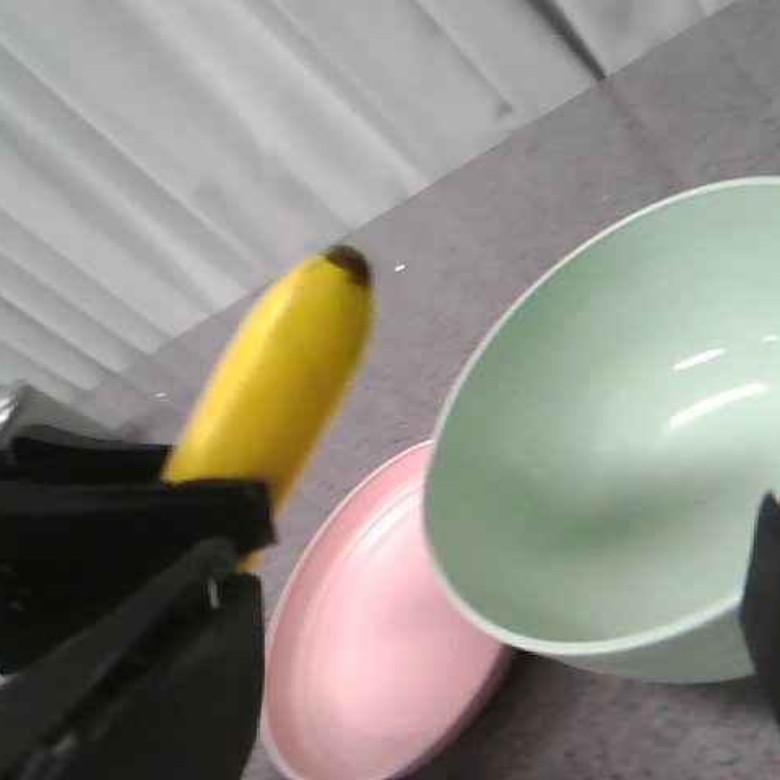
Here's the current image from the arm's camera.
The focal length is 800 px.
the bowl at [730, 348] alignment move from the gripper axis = 10.7 cm to the right, 4.5 cm down
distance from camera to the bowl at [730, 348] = 35.8 cm
